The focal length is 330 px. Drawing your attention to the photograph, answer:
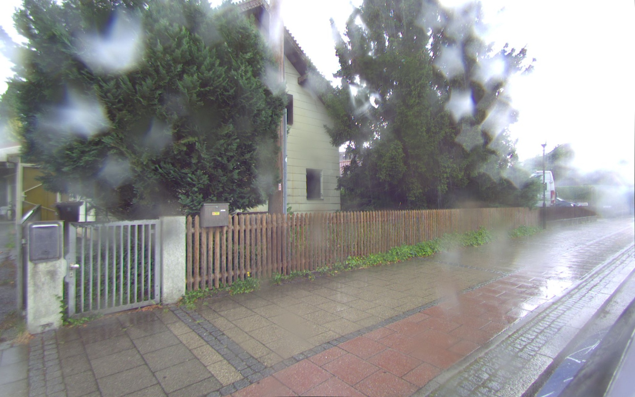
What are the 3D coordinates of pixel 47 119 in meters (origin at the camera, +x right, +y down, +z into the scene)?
(-3.21, -0.87, 3.96)

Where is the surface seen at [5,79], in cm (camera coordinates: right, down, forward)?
(-387, -139, 413)

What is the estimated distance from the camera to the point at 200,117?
171 inches

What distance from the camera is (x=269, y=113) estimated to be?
5094 millimetres

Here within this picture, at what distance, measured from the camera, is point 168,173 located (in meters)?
4.40

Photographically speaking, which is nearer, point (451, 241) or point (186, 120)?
point (186, 120)

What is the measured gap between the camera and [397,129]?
942 centimetres

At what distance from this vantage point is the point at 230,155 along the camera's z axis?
4952mm

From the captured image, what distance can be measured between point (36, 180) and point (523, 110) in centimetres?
1064

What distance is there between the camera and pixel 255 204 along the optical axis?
539 cm

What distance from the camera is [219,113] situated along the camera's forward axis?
14.7 feet

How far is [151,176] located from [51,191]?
2.23 meters

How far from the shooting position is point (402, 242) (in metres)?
7.58

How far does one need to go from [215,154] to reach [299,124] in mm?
7958

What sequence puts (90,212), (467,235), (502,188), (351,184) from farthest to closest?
(502,188) > (351,184) > (467,235) > (90,212)

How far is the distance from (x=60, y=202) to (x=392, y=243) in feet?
23.4

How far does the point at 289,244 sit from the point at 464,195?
9590 mm

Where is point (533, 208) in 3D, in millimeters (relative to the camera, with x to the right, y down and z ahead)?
(9233, 573, 13739)

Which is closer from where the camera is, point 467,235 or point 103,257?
point 103,257

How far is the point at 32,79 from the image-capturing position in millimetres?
3939

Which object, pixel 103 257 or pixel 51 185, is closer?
pixel 51 185

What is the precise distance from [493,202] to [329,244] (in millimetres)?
9456

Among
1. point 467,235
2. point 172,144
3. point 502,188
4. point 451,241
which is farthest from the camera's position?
point 502,188
